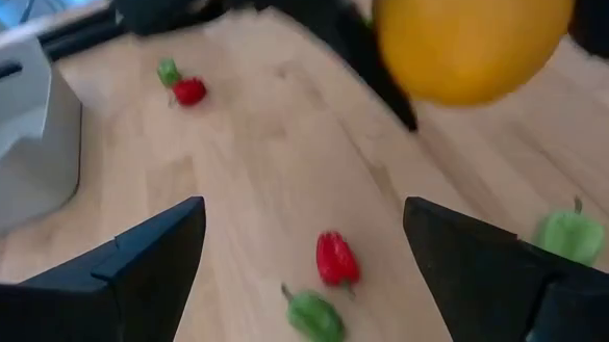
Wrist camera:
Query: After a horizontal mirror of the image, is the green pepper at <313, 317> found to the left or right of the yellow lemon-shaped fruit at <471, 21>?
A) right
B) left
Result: A
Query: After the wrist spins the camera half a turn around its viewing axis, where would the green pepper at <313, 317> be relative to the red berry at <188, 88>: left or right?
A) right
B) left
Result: B
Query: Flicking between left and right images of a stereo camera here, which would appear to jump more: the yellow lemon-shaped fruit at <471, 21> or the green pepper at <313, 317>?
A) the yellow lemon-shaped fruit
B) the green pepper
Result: A
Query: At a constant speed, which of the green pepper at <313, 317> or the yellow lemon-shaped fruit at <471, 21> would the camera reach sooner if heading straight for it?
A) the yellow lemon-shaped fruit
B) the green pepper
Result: A
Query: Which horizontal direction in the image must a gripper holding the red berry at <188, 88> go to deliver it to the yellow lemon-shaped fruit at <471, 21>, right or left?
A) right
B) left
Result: A
